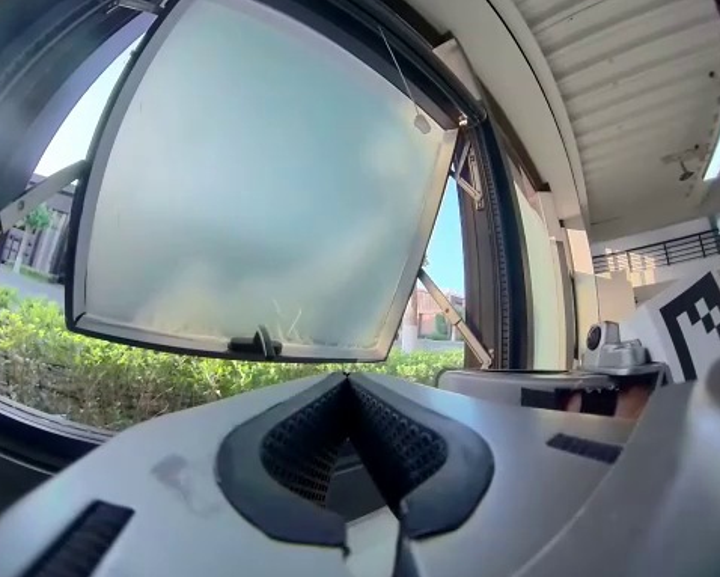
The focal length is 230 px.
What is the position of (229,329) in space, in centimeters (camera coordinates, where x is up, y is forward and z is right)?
(-9.3, 44.5, -27.7)

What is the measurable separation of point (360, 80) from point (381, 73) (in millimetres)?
66

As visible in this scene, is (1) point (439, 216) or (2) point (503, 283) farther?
(1) point (439, 216)

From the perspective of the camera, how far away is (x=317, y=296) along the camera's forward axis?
54.8 cm

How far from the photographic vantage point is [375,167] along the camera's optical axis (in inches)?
20.83

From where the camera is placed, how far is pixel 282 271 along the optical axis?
0.483 m

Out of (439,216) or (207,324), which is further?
(439,216)

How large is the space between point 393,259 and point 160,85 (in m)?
0.677

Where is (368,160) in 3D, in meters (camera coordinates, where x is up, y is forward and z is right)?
(0.316, 0.511, 0.024)

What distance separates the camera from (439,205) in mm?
619

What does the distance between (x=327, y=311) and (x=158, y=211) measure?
43.0 centimetres

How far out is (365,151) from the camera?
0.499 meters

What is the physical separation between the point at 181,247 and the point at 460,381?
470 mm

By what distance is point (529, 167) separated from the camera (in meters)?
1.493

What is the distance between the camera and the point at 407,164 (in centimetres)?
57.5

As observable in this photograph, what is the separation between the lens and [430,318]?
2.113ft

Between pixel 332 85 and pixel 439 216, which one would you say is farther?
pixel 439 216
